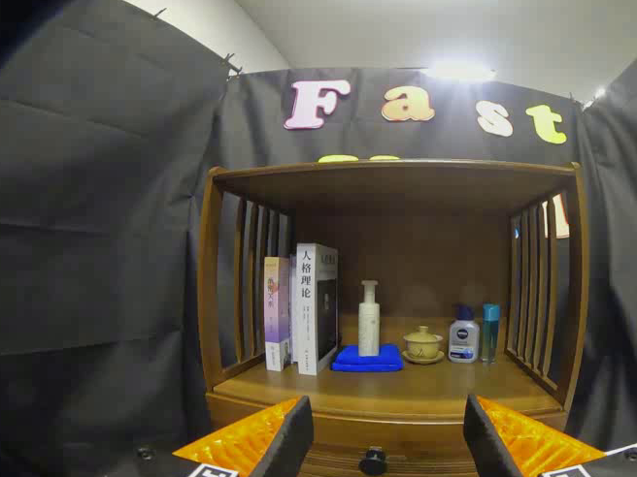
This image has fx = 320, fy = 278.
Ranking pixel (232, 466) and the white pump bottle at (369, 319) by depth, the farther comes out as the white pump bottle at (369, 319).
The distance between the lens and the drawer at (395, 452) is 31.9 cm.
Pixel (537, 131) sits 101.9 cm from the camera.
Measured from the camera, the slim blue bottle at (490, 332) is 52.1 cm away.
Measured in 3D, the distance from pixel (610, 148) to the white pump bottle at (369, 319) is 130.9 cm.
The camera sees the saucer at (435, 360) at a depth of 53.8 cm.
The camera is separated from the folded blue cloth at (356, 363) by 53.9 cm.
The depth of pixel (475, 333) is 53.7 cm.
